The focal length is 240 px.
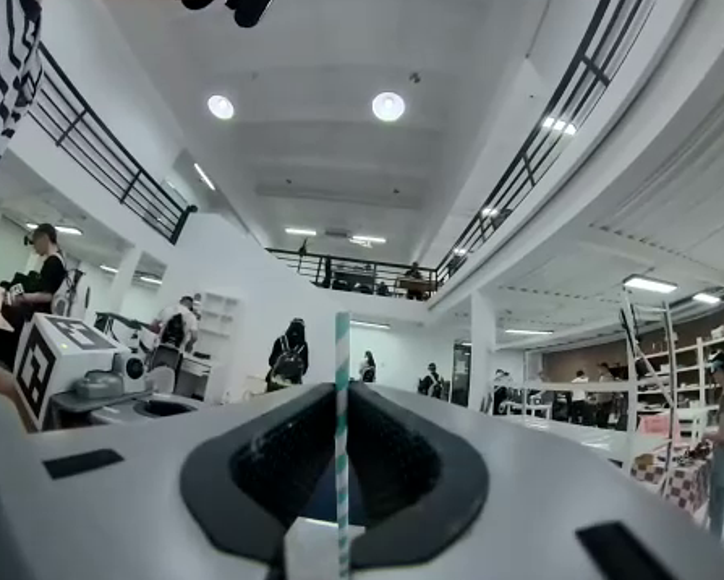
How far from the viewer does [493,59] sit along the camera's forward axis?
7.975ft

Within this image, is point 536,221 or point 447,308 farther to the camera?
point 447,308

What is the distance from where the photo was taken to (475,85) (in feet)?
10.166

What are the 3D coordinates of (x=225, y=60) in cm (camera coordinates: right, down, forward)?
(-257.7, -436.7, 309.0)

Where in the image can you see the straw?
(339, 446)

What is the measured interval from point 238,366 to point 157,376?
2035mm

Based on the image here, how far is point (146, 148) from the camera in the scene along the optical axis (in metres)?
3.163

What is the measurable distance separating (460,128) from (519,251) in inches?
126.81

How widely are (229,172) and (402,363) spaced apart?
276.22 inches

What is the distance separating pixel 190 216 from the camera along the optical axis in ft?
14.853

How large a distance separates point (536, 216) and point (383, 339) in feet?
16.163

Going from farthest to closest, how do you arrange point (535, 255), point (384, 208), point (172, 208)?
point (384, 208) → point (172, 208) → point (535, 255)

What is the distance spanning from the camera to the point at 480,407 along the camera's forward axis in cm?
282.9

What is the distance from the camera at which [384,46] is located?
2955 mm

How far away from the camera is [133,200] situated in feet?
10.325

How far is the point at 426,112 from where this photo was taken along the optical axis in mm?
4110

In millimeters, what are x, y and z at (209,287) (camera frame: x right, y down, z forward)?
(-2769, 3, 3996)

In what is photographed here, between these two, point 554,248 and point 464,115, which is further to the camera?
point 464,115
